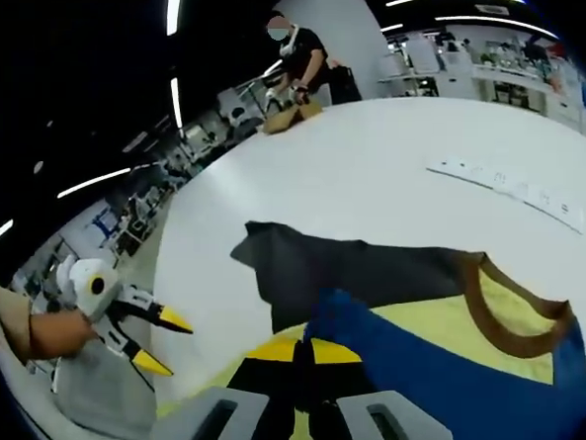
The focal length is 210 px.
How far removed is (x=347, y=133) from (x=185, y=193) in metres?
1.018

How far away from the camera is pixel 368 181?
0.342m

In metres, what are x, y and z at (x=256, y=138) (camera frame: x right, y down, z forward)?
(-0.249, -0.557, 1.346)

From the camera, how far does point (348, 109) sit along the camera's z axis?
34.56 inches

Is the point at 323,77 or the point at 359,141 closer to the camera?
the point at 359,141

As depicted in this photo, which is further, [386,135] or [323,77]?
[323,77]

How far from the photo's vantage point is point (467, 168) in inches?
9.69

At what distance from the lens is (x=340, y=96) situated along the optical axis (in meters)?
1.268

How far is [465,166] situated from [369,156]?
8.13 inches

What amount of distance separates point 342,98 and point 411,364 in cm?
154.5

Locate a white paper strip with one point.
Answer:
[510, 190]

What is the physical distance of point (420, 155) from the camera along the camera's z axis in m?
0.332

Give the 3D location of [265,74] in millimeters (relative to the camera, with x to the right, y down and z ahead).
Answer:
(-686, -3584, 4215)

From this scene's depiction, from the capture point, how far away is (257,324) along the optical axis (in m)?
0.218

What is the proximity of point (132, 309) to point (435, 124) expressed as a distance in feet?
2.348

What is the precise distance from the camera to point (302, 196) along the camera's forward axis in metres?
0.402

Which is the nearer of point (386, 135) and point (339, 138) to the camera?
point (386, 135)

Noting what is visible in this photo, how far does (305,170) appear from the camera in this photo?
19.65 inches
